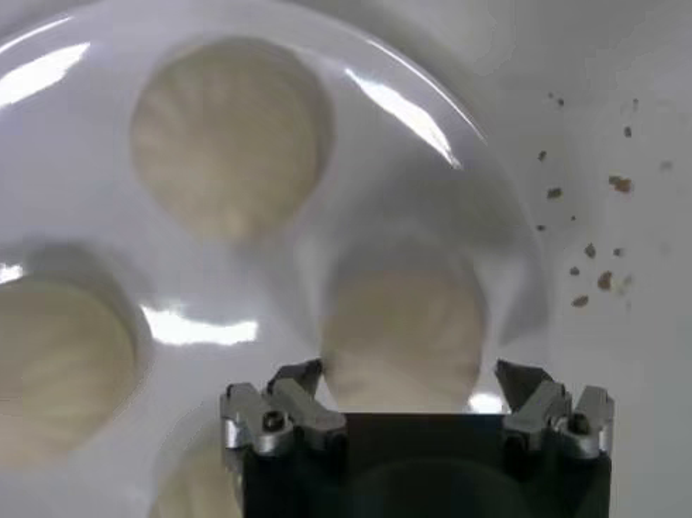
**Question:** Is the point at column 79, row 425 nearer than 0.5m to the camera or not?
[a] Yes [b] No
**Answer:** a

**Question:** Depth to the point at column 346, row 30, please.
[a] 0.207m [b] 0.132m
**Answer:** a

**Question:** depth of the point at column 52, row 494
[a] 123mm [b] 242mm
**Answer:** b

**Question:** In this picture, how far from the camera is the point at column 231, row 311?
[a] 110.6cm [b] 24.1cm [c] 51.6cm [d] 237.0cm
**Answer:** b

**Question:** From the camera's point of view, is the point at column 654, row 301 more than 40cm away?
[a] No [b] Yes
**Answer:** a

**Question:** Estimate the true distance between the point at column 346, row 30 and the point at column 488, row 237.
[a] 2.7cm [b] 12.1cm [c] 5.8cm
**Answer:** b

